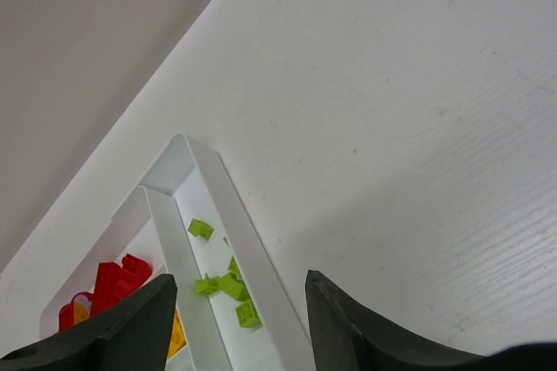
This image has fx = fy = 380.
Query: How far forward until the jaws are level with the green brick at x=248, y=319?
a) 0.02 m
b) 0.01 m
c) 0.05 m
Result: c
